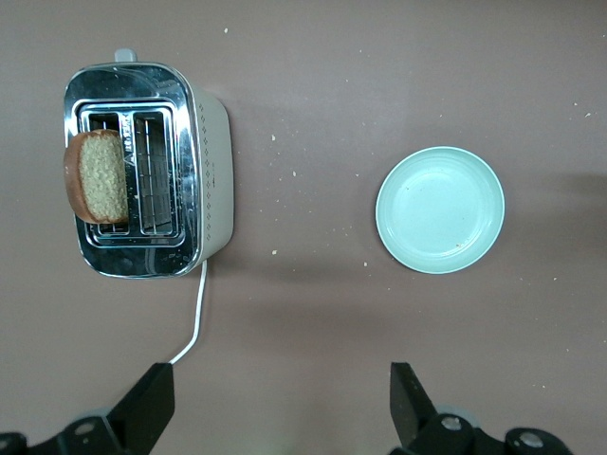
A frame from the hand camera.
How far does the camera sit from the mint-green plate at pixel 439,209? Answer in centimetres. 58.1
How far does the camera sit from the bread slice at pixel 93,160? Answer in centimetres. 39.2
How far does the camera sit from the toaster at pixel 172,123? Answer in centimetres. 40.6
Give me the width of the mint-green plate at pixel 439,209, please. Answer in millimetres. 197
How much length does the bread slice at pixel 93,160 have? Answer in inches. 3.8
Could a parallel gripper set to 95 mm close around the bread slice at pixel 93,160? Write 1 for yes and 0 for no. 1
